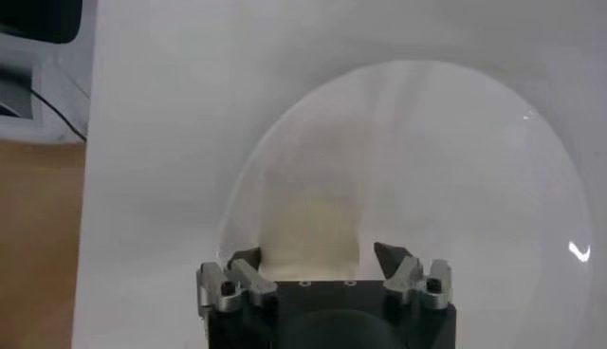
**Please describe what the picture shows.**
A robotic gripper is positioned over a pale, rounded, blurry item on a white plate, which rests on a white table.

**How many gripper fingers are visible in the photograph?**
Two gripper fingers are visible.

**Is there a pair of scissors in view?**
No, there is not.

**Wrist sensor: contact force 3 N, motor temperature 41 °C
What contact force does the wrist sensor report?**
The wrist sensor reports a contact force of 3 N.

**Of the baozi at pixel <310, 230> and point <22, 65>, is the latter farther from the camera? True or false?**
True

